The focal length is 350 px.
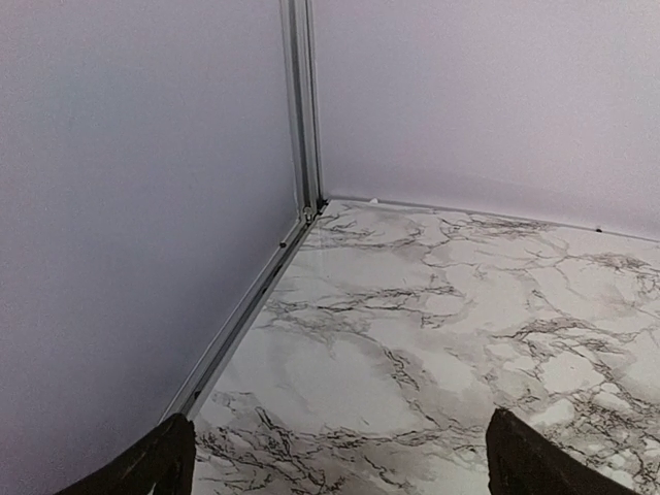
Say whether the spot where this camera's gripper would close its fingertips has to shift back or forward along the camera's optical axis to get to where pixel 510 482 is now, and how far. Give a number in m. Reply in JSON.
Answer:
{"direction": "back", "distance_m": 0.018}

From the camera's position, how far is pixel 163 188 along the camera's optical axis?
243mm

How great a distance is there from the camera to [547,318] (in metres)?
0.269

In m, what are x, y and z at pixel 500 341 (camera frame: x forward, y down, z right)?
(0.254, 0.070, 0.132)

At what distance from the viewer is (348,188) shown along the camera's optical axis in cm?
50.7

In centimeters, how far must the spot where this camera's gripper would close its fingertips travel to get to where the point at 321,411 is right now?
13.5

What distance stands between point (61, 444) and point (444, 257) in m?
0.372

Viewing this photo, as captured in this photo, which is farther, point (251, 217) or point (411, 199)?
point (411, 199)

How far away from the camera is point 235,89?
313mm

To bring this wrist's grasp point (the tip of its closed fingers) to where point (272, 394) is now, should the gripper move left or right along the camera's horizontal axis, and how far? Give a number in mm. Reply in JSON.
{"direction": "left", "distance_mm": 46}

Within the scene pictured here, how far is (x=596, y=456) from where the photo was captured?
159 mm

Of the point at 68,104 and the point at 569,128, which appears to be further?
the point at 569,128

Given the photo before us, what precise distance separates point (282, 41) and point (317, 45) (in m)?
0.048

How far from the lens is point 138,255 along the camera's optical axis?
0.226 m

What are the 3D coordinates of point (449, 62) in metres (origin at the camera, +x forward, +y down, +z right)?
(0.370, -0.237, 0.139)

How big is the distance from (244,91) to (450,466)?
1.225 ft

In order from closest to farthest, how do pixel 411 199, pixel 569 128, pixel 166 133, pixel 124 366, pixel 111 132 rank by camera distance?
pixel 111 132 < pixel 124 366 < pixel 166 133 < pixel 569 128 < pixel 411 199

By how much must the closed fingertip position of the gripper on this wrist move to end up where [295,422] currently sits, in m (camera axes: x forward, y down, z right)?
(0.117, 0.057, -0.028)

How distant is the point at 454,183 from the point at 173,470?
18.11 inches

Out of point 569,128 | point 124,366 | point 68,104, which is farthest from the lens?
point 569,128

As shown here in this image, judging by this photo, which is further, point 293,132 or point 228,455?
point 293,132

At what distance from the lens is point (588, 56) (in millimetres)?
304

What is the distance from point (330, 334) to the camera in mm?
275

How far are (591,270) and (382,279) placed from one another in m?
0.241

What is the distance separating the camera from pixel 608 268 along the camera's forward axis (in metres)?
0.316

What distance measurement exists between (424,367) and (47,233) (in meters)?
0.263

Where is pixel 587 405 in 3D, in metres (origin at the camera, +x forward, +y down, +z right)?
(0.193, 0.110, 0.183)
